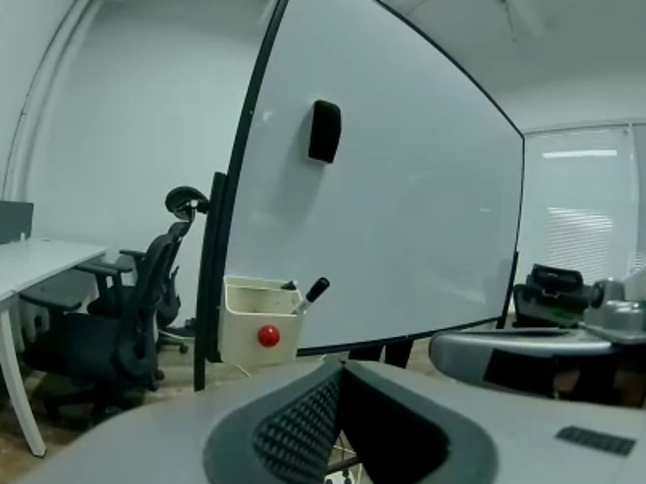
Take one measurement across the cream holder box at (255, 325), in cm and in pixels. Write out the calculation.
Physical span ≈ 11.5 cm
Edges: (220, 321), (300, 331)
Span in the image = √((300 − 220)² + (331 − 321)²) = 81 px
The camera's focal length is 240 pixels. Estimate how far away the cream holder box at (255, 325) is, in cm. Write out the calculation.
Depth = focal length × physical span / span in the image = 240 × 11.5 / 81 = 34.1 cm
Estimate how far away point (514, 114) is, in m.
2.101
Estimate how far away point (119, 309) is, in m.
1.104
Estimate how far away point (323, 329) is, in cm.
49.3
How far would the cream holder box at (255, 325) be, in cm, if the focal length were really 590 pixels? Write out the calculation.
Depth = focal length × physical span / span in the image = 590 × 11.5 / 81 = 83.8 cm
